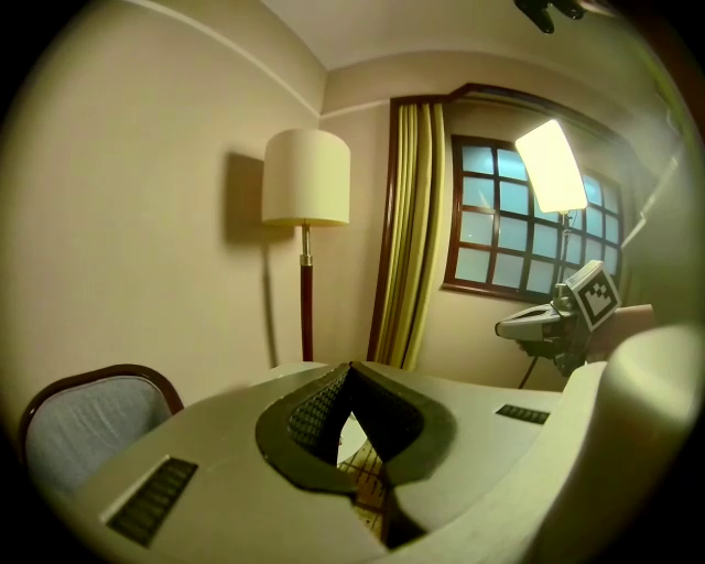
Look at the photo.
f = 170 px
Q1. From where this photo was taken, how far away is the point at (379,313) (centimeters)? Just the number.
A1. 103.3

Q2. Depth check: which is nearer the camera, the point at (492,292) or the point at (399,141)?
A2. point at (399,141)

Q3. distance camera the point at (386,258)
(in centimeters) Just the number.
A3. 96.2

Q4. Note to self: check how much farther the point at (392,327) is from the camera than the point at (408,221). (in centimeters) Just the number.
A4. 14.7

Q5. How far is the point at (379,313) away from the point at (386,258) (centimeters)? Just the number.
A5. 35.0

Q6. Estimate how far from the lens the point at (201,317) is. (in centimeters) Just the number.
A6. 58.9

